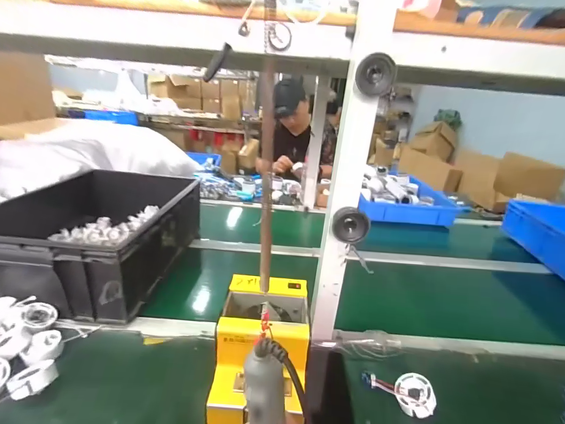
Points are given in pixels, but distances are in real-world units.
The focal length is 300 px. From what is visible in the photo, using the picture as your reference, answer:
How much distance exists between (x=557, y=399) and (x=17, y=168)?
1321mm

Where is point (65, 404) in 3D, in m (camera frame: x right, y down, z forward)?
(-0.309, 0.274, 0.433)

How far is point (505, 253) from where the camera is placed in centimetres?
107.6

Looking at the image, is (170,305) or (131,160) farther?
(131,160)

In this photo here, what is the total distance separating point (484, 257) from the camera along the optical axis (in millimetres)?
1275

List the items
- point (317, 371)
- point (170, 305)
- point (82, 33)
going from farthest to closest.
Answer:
1. point (170, 305)
2. point (317, 371)
3. point (82, 33)

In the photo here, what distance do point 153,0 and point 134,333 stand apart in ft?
1.79

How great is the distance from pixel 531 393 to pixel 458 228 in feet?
3.17

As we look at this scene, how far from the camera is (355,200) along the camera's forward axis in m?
0.46

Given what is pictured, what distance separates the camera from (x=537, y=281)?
1.00m

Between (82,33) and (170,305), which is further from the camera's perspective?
(170,305)

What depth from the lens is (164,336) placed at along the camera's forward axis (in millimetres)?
566

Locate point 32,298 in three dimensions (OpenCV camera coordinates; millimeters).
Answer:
(-447, 155, 542)

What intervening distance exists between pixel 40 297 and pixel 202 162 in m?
1.84

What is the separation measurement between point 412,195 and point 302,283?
0.95m

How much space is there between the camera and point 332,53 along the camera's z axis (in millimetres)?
426

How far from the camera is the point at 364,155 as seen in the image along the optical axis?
0.44m

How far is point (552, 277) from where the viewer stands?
0.91m

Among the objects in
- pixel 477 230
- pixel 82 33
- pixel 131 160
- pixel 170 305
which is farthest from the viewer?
pixel 477 230

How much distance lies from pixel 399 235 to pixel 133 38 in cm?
131.9

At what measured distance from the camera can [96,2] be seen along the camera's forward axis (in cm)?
40.8

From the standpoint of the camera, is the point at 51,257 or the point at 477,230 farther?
the point at 477,230

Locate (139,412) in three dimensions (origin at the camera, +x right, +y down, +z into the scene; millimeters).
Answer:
(-203, 283, 430)
